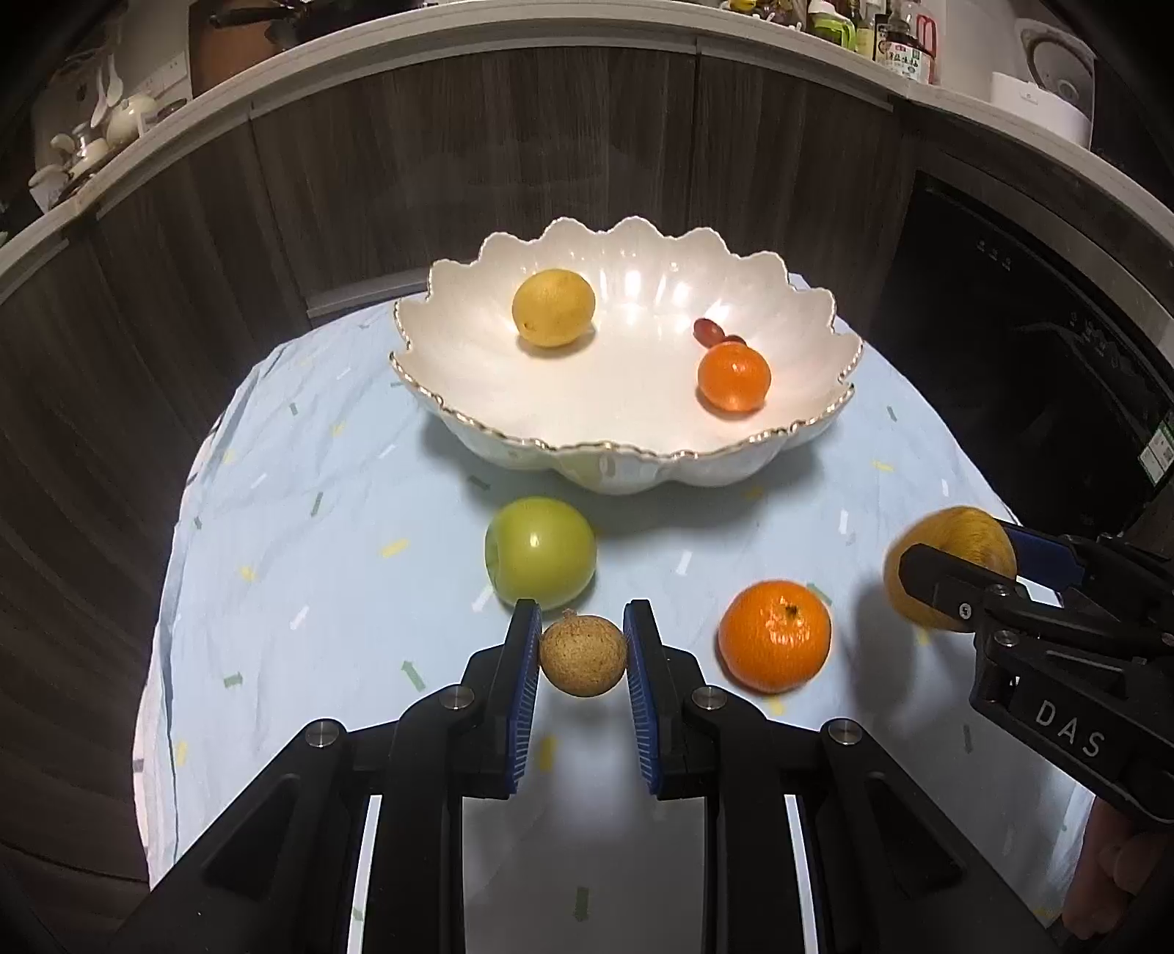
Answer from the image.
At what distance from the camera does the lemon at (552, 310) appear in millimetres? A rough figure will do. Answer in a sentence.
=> The camera is separated from the lemon at (552, 310) by 274 mm.
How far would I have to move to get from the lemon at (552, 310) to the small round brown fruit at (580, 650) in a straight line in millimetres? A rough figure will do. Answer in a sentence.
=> The estimated distance from the small round brown fruit at (580, 650) to the lemon at (552, 310) is 234 mm.
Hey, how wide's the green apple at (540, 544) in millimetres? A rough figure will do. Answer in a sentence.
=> To grasp the green apple at (540, 544), the gripper must open about 45 mm.
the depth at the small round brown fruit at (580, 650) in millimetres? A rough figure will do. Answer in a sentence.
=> The depth at the small round brown fruit at (580, 650) is 103 mm.
